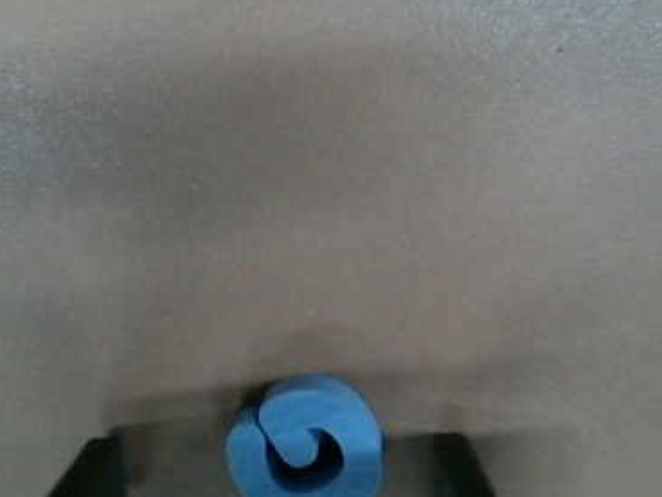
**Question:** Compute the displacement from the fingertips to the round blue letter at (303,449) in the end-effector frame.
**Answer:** Right 0.7 cm, up 1.2 cm, back 1.9 cm.

